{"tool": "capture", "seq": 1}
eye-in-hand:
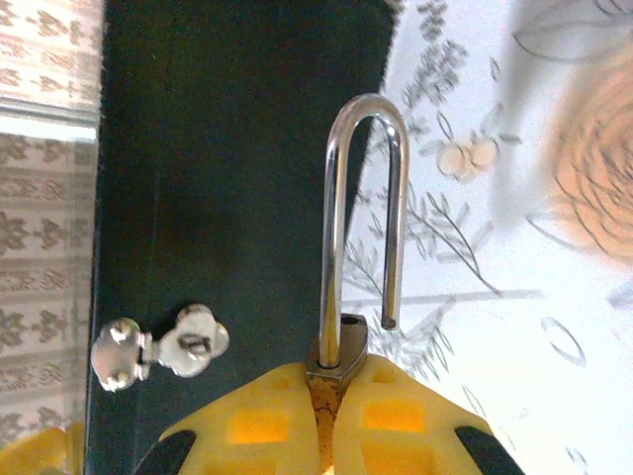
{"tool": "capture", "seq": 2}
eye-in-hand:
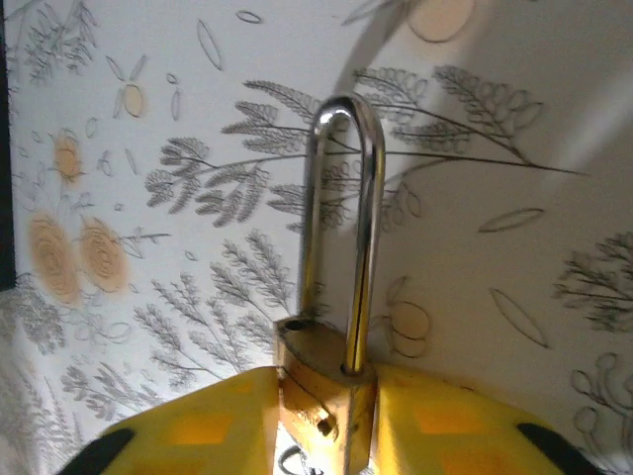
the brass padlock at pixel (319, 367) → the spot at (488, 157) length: 5.3 cm
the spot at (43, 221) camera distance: 16.4 cm
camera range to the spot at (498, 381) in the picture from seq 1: 9.9 cm
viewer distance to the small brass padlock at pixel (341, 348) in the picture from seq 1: 9.0 cm
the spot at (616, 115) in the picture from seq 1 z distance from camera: 7.9 cm
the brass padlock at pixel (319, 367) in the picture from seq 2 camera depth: 8.2 cm
